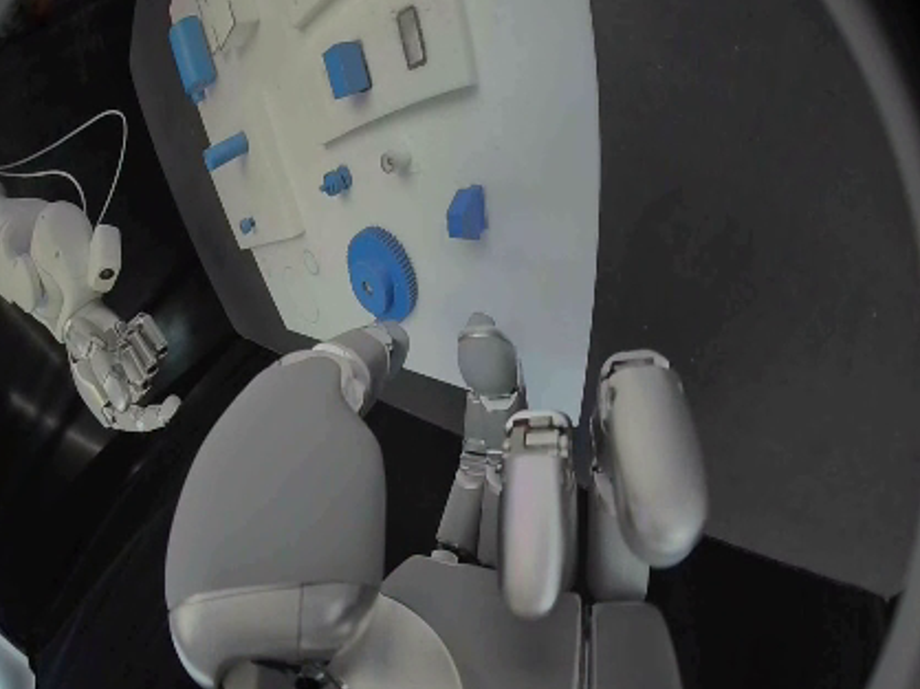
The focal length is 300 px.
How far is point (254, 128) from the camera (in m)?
0.190
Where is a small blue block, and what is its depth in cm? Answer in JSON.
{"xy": [467, 216], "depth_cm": 13.5}
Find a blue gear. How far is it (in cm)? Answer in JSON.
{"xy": [384, 278], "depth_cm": 19.7}
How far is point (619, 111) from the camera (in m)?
0.086
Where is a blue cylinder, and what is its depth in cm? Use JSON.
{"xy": [232, 146], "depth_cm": 18.9}
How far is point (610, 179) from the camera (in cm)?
10.4
